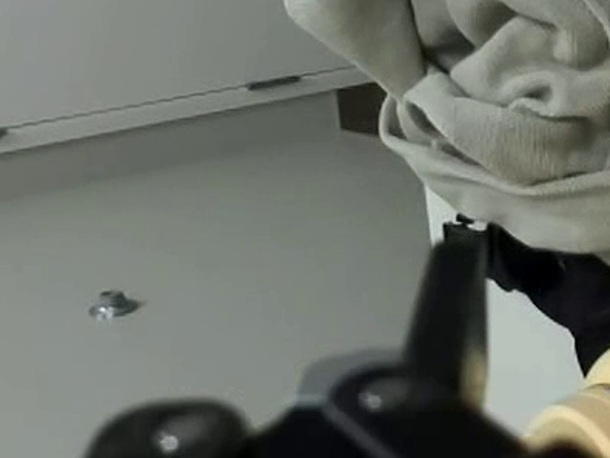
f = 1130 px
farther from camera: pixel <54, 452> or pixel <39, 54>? Pixel <39, 54>
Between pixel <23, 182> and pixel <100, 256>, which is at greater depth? Pixel <23, 182>
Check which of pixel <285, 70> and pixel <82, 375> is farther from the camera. Pixel <285, 70>
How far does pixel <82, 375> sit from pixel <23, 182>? 1.1 m
